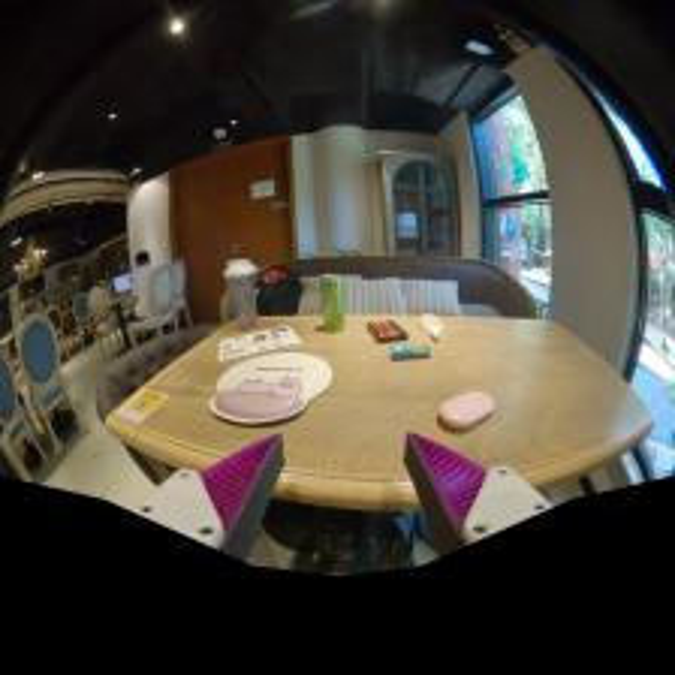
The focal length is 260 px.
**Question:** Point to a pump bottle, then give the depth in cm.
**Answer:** no pump bottle in this image

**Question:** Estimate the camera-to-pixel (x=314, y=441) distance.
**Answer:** 34.1 cm

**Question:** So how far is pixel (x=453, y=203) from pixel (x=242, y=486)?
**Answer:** 312.0 cm

